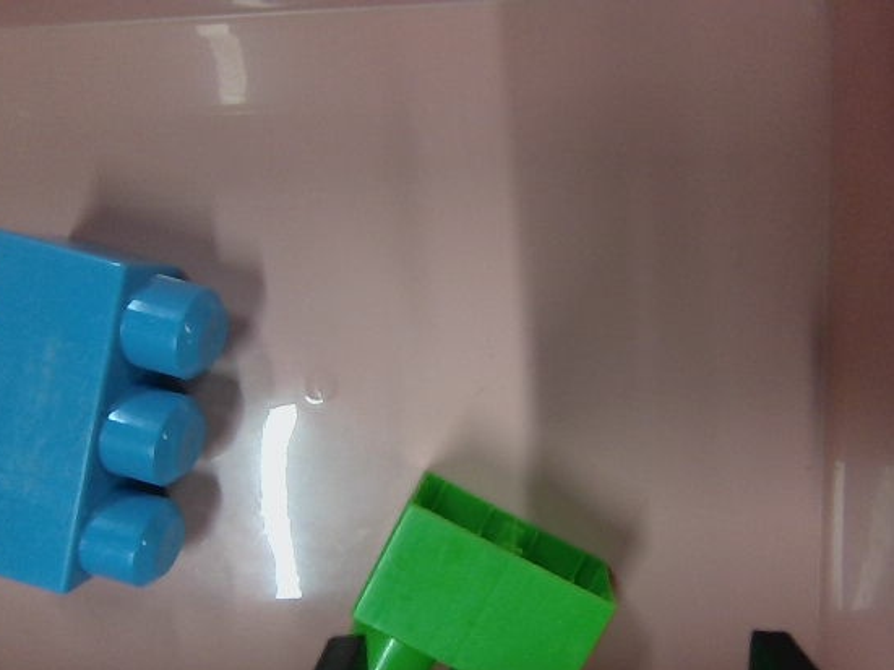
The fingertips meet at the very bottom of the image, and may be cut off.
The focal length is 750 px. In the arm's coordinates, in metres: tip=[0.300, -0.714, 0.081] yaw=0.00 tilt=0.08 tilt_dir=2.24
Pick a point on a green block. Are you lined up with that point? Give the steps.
Green block: pixel (472, 591)
Spot straight below the gripper: (552, 594)
Gap right in the image ~ -0.021 m
Gap up in the image ~ 0.002 m
Image right, in the arm's axes = (cos(yaw), sin(yaw)) = (cos(0.00), sin(0.00)) = (1.000, 0.000)
Image up, in the arm's axes = (-sin(yaw), cos(yaw)) = (0.000, 1.000)
Move = gap right * image right + gap up * image up = -0.021 * (1.000, 0.000) + 0.002 * (0.000, 1.000) = (-0.021, 0.002) m
Target = tip + move = (0.300, -0.714) + (-0.021, 0.002) = (0.279, -0.712) m
Length of the move = sqrt((-0.021)**2 + 0.002**2) = 0.021 m
Lined up (within 0.02 m)? 0.021 >= 0.02, so no
